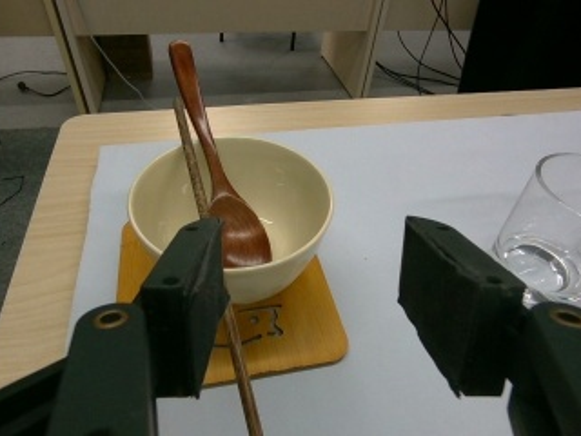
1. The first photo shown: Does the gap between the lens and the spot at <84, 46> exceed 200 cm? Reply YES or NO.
NO
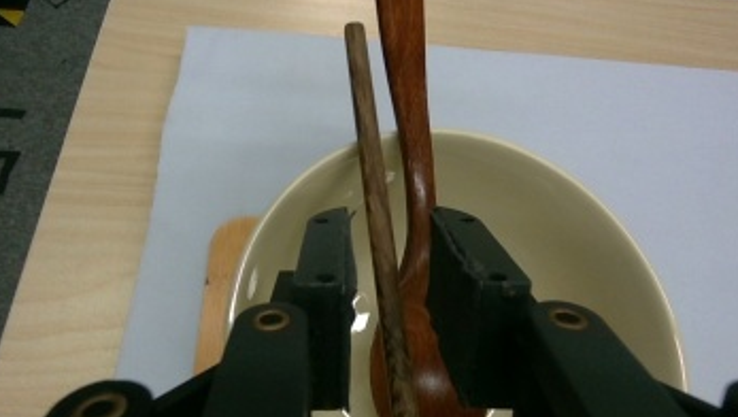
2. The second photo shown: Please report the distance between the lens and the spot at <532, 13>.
The camera sees the spot at <532, 13> at a depth of 31 cm.
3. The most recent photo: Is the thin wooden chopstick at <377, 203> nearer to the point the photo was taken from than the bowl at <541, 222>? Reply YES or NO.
YES
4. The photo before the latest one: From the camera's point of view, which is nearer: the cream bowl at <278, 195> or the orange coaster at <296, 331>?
The nearer to the camera, of the cream bowl at <278, 195> and the orange coaster at <296, 331>, is the orange coaster.
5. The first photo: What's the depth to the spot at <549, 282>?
From the lens, the spot at <549, 282> is about 25 cm away.
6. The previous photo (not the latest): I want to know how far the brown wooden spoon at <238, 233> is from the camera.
From where the picture was taken, the brown wooden spoon at <238, 233> is about 25 cm away.
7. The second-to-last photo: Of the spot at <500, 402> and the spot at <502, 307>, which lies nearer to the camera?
Looking at the spot at <500, 402> and the spot at <502, 307>, what sits nearer the lens is the spot at <502, 307>.
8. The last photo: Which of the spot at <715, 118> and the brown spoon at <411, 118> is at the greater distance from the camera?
Between the spot at <715, 118> and the brown spoon at <411, 118>, the one lying at greater depth is the spot at <715, 118>.
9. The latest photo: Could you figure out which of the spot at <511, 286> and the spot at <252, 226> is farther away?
In terms of distance to the camera, between the spot at <511, 286> and the spot at <252, 226> the larger belongs to the spot at <252, 226>.
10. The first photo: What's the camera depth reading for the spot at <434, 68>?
The spot at <434, 68> sits 219 cm from the camera.
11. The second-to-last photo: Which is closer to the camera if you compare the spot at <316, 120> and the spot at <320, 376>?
Comparing the spot at <316, 120> and the spot at <320, 376>, the smaller distance from the camera belongs to the spot at <320, 376>.
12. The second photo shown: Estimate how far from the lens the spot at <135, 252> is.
The photo places the spot at <135, 252> at a depth of 20 cm.
